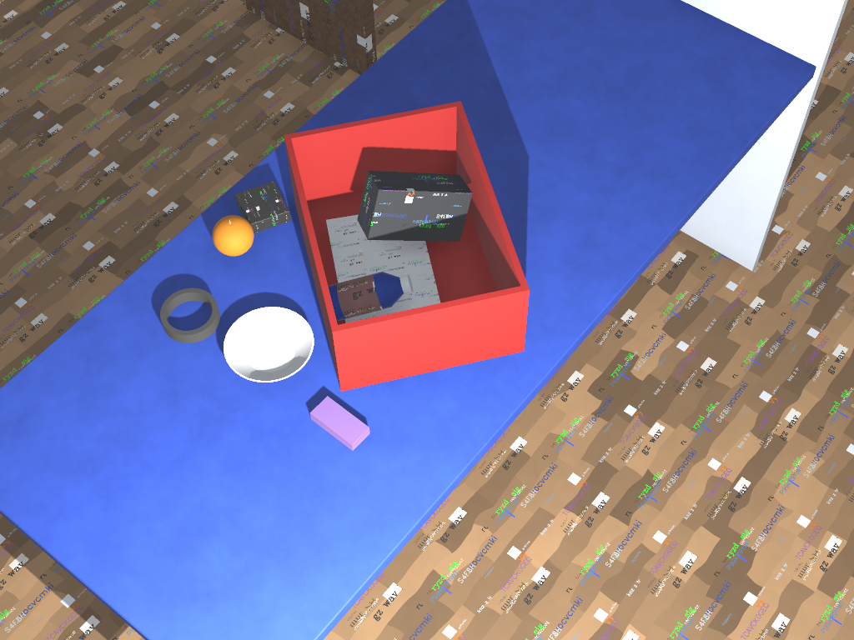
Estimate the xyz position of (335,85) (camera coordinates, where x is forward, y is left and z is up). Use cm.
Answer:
(320.6, 23.8, 61.2)

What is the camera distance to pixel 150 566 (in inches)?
70.03

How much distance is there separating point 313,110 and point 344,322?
1.280 metres

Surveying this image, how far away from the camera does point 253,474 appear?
73.19 inches

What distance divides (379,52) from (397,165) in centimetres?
122.6

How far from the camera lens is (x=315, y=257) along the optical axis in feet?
6.148

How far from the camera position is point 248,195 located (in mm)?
2131

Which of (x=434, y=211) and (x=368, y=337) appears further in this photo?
(x=434, y=211)

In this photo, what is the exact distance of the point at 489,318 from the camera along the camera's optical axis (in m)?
1.871

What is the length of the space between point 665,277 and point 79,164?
1.462m

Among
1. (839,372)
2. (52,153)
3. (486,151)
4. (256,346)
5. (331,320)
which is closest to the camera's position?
(331,320)

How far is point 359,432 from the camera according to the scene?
6.149 feet

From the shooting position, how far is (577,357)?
2726mm

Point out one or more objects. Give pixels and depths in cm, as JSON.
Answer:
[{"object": "box", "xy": [414, 206], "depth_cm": 200.1}]

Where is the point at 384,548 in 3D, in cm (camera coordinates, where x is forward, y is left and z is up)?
(178.8, 6.1, -33.3)

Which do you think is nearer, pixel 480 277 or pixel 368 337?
pixel 368 337

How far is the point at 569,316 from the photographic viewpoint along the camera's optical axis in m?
2.011

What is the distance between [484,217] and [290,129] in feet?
4.073
